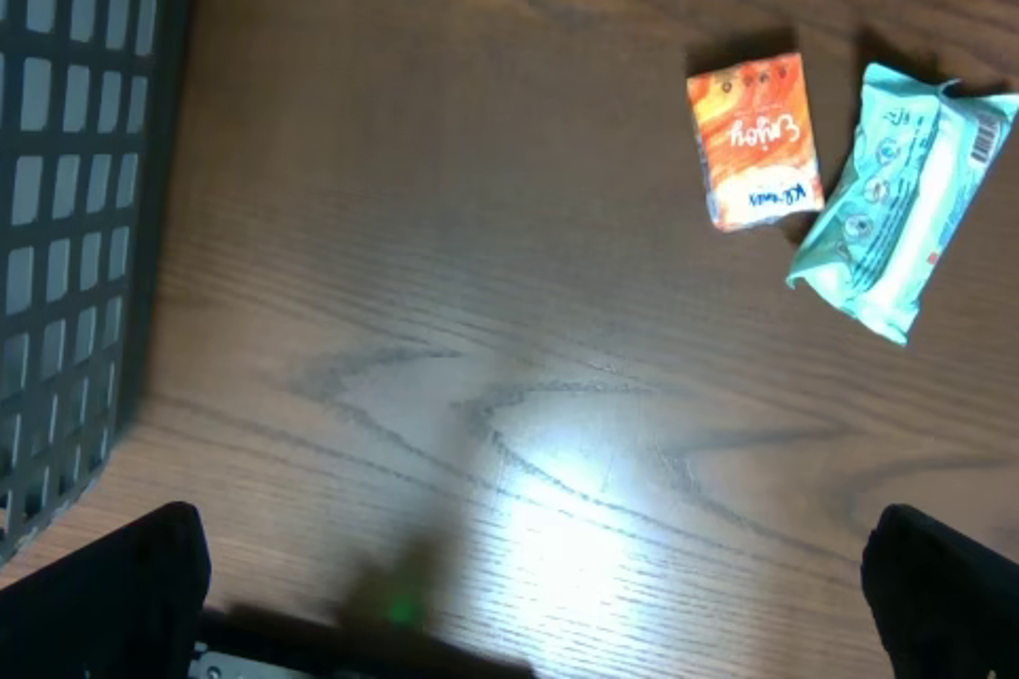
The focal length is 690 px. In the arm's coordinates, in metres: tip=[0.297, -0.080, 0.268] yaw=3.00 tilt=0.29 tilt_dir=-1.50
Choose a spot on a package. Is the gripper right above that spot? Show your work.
Package: pixel (931, 138)
Spot straight below the gripper: (565, 273)
Error right in the picture ≈ 0.172 m
Error up in the picture ≈ 0.070 m
Picture right, in the arm's axes = (cos(yaw), sin(yaw)) = (cos(3.00), sin(3.00)) = (-0.990, 0.141)
Picture up, in the arm's axes = (-sin(yaw), cos(yaw)) = (-0.141, -0.990)
Move = error right · picture right + error up · picture up = 0.172 · (-0.990, 0.141) + 0.070 · (-0.141, -0.990) = (-0.180, -0.045) m
New position = tip + move = (0.297, -0.080) + (-0.180, -0.045) = (0.117, -0.125) m
Length of the move = √((-0.180)² + (-0.045)²) = 0.186 m
Lined up (within 0.02 m)? 0.186 ≥ 0.02, so no
